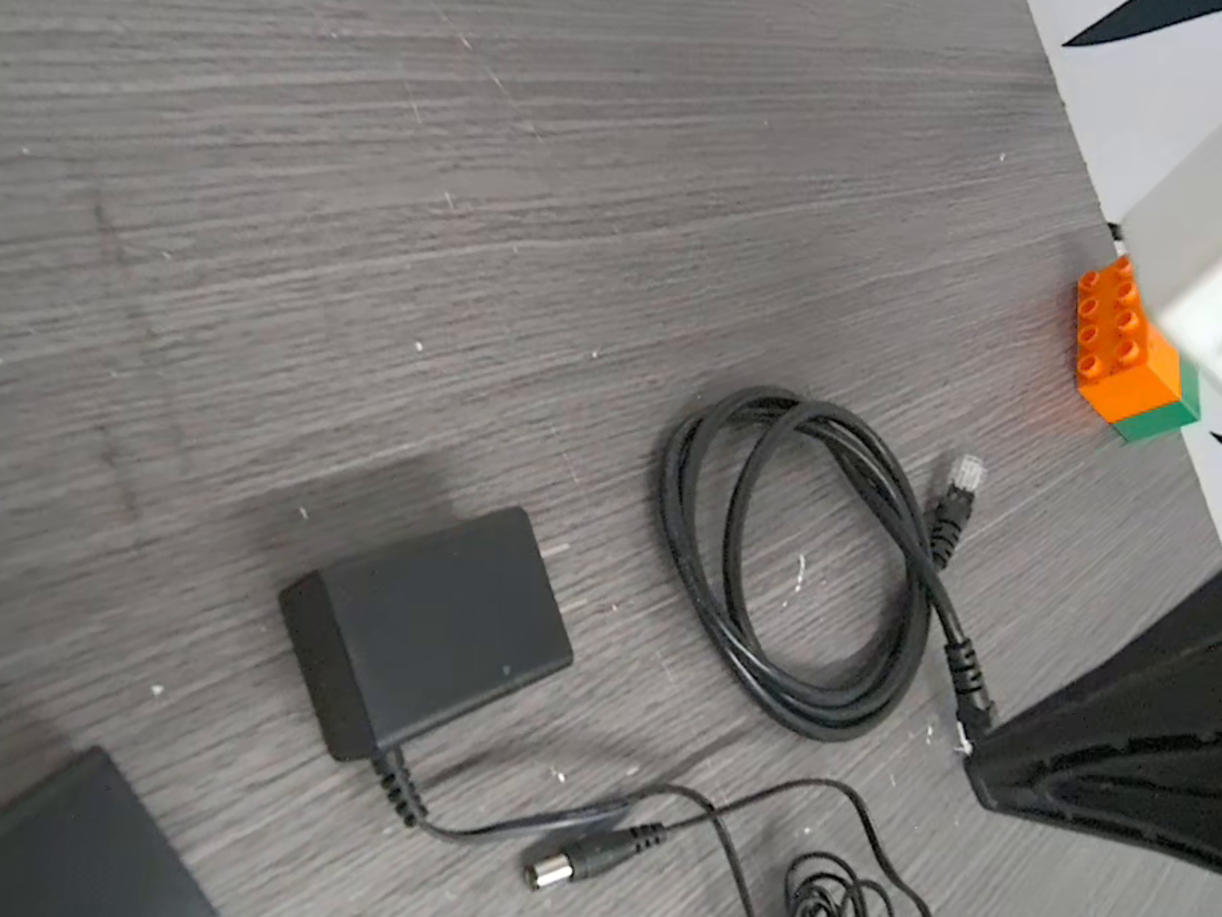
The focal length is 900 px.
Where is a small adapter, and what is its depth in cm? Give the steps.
Location: (426, 622)
Edges: (305, 683), (555, 601)
Size in pixels = sqrt((555 - 305)^2 + (683 - 601)^2) = 263 px
Physical size: about 5.3 cm
Depth = focal length * physical size / size in pixels = 900 * 5.3 / 263 = 18.1 cm
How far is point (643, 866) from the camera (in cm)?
22.4
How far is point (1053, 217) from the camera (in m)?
0.448
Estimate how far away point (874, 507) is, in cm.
29.7
